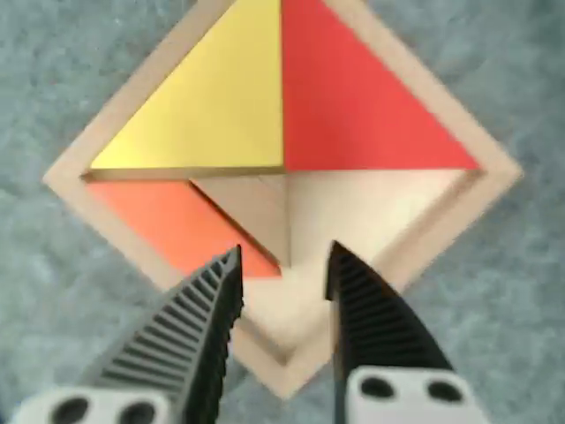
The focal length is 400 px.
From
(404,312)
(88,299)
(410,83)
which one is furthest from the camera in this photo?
(88,299)

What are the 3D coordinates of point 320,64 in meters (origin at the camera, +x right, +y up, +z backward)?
(0.013, 0.050, -0.135)

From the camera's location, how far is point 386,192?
14.6cm

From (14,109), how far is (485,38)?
0.174 meters

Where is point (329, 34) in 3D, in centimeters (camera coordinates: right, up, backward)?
(1.6, 5.9, -13.4)

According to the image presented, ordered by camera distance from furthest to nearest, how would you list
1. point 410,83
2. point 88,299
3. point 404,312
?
point 88,299 → point 410,83 → point 404,312

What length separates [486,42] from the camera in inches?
5.60

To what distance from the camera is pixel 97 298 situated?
15.7 centimetres

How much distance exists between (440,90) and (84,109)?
128 mm

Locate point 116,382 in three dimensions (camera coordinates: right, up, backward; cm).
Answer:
(-3.2, -3.3, -7.8)

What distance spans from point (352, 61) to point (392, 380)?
0.102 metres

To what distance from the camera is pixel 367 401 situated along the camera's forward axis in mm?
71

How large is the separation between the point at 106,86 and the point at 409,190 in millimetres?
117

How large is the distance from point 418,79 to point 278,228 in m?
0.070

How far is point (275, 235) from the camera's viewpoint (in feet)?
0.473

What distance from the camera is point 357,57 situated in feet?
0.442

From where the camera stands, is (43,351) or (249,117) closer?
(249,117)

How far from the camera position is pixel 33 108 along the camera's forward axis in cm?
14.9

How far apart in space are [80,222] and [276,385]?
97 millimetres

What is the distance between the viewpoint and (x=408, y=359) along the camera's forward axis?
8.3 cm

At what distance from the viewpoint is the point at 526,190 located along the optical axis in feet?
0.484

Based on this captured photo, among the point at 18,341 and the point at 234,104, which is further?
the point at 18,341

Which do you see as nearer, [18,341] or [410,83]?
[410,83]
